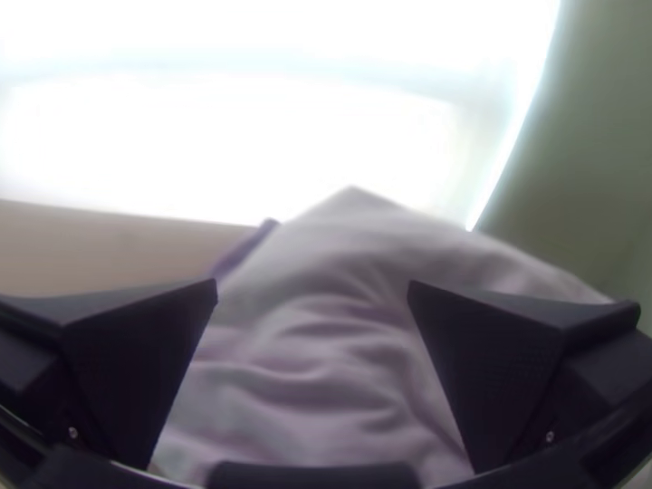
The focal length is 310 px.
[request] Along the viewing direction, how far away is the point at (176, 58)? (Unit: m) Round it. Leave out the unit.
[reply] 0.38
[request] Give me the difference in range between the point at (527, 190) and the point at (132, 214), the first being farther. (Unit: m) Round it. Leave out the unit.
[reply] 0.20
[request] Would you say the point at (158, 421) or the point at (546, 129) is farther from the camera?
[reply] point at (546, 129)
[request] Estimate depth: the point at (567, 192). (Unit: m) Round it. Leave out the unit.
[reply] 0.43
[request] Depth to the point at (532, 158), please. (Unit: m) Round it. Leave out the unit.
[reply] 0.49
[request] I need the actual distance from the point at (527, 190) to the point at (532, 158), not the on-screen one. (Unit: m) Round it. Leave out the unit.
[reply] 0.07
